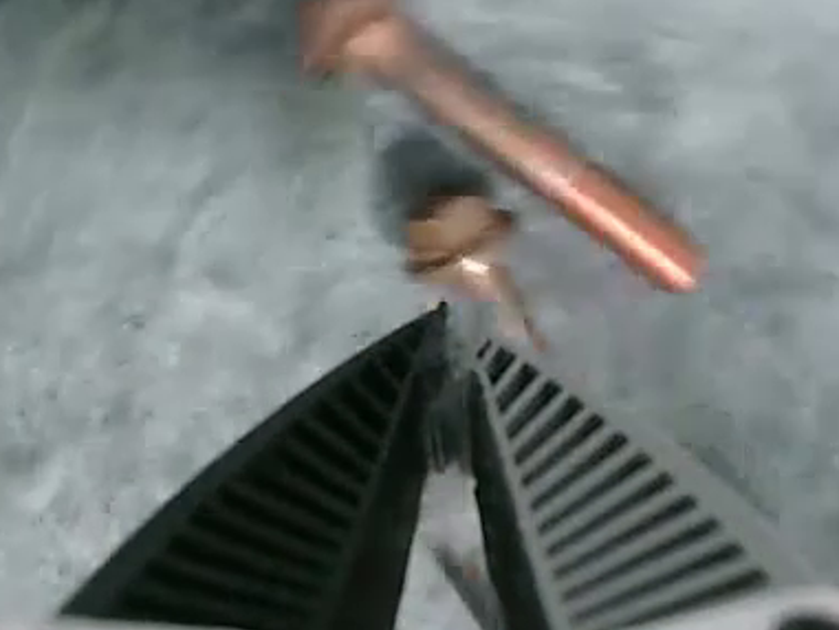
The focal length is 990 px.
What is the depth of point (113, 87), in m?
0.17
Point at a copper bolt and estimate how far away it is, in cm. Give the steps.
Position in the image: (357, 31)
Endpoints: (304, 1), (694, 242)
Span in the image = √((694 − 304)² + (242 − 1)²) = 458 px
True span ≈ 7.7 cm
Distance = focal length × true span / span in the image = 990 × 7.7 / 458 = 16.6 cm
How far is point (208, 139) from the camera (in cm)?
16.8
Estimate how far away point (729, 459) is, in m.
0.18
